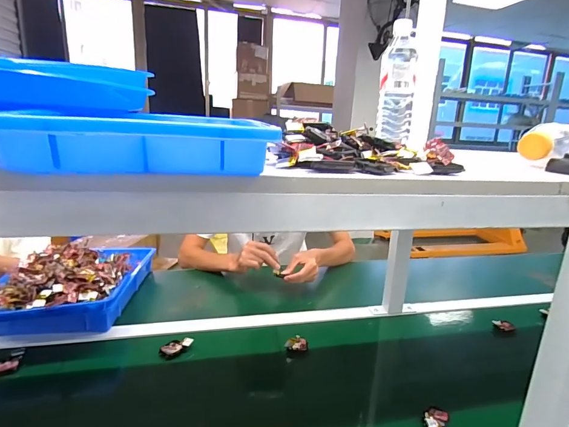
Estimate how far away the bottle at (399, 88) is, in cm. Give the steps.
Endpoints: (403, 17), (391, 141)
Physical size ≈ 22.3 cm
Apparent size = √((403 − 391)² + (141 − 17)²) = 125 px
Focal length ≈ 360 px
Distance = focal length × physical size ÷ apparent size = 360 × 22.3 ÷ 125 = 64.2 cm
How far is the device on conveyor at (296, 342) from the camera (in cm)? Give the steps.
Endpoints: (284, 344), (308, 344)
Physical size ≈ 5.1 cm
Apparent size = 308 − 284 = 24 px
Distance = focal length × physical size ÷ apparent size = 360 × 5.1 ÷ 24 = 76.5 cm
